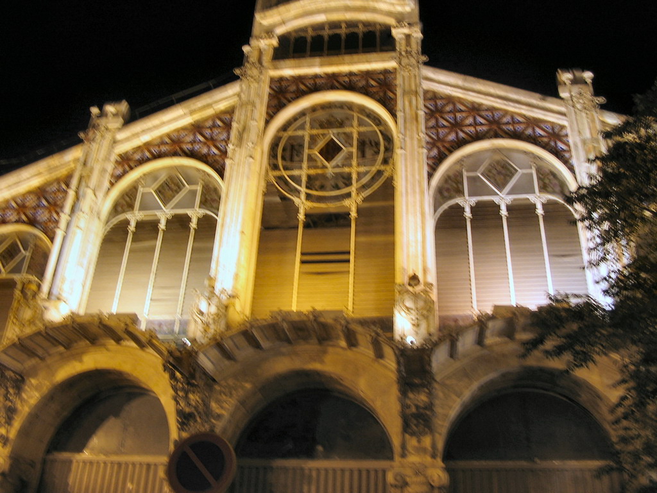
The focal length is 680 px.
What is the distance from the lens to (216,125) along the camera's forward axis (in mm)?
20391

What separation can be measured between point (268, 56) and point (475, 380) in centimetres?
1225

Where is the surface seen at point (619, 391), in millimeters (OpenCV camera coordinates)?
(5882, 2925, 13797)

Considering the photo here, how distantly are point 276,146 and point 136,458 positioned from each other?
9.29 m

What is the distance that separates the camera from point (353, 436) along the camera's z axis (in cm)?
1514

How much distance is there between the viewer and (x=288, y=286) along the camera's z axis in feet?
56.1

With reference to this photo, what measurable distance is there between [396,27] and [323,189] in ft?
20.1

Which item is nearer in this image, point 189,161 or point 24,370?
point 24,370

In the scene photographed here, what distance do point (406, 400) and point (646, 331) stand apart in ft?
16.3

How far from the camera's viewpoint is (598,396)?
1401cm

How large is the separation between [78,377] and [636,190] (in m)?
12.5

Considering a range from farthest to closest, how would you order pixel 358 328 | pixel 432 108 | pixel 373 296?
pixel 432 108 → pixel 373 296 → pixel 358 328

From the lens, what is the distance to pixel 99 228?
62.7ft

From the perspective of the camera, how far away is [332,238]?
17.8 metres

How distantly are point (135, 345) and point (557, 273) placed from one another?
10.2 metres

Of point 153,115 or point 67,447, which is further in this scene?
point 153,115

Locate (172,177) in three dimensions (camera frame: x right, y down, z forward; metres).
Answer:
(-4.55, -2.01, 19.94)

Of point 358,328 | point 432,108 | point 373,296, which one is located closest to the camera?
point 358,328

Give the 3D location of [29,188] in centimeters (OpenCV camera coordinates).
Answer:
(-889, -173, 2028)

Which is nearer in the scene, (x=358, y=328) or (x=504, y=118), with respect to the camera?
(x=358, y=328)

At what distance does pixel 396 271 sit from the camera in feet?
54.0

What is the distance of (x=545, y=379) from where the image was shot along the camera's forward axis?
15016 mm

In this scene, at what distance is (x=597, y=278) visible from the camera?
15.9 m
